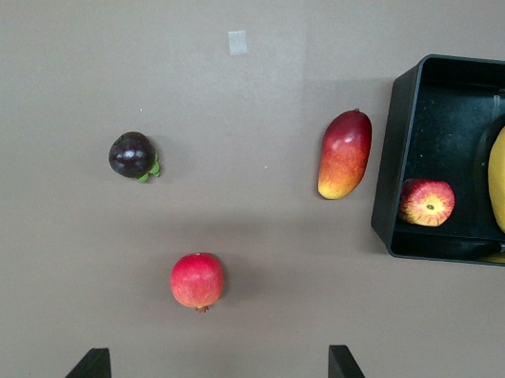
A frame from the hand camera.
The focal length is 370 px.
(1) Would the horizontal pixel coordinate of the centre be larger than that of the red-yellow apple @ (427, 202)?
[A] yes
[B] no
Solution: [B]
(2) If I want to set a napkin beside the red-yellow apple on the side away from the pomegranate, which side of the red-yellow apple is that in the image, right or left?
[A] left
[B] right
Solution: [B]
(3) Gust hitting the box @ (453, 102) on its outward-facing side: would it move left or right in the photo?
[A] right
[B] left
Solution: [B]
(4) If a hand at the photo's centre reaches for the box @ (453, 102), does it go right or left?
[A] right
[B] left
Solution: [A]
